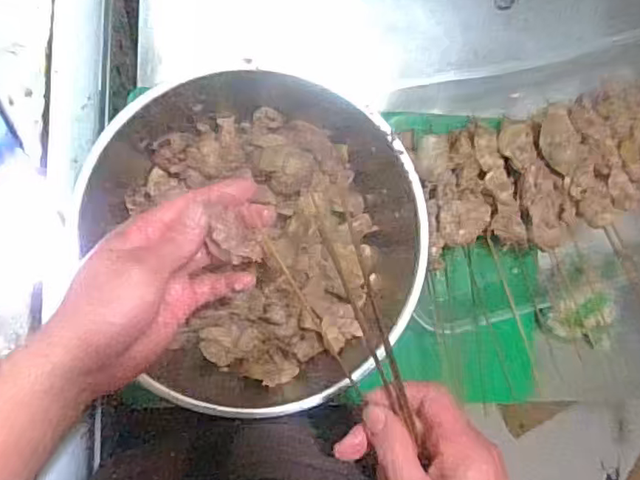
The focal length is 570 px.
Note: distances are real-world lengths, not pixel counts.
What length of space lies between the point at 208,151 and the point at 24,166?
0.162m

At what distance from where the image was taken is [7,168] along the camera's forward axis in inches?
19.87

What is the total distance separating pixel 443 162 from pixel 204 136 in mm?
242

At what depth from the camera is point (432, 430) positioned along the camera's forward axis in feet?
1.171

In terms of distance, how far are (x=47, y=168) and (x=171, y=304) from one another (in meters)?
0.211

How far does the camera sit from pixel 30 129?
51.2 cm

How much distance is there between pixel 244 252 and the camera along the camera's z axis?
1.323 feet

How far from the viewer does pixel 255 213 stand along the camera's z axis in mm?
418

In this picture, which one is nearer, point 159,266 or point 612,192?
point 159,266

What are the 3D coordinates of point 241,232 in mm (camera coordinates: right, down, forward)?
(-56, -5, 407)

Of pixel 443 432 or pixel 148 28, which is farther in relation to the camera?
pixel 148 28

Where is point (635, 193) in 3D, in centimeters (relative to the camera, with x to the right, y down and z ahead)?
(35.0, -5.1, 62.8)

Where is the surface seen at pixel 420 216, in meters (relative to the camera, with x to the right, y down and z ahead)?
(0.090, -0.021, 0.512)

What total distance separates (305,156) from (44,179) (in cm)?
23.8

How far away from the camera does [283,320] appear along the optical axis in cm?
55.7

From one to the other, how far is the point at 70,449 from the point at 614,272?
1.969ft

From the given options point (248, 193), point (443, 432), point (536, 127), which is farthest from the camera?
point (536, 127)

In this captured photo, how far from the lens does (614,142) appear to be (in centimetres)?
62.9

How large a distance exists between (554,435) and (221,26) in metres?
1.422

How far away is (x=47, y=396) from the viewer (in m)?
0.339

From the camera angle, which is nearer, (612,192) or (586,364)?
(612,192)

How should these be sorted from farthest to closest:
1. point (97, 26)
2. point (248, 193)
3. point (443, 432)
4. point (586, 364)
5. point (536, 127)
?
1. point (586, 364)
2. point (536, 127)
3. point (97, 26)
4. point (248, 193)
5. point (443, 432)

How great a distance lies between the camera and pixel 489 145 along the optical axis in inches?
23.60
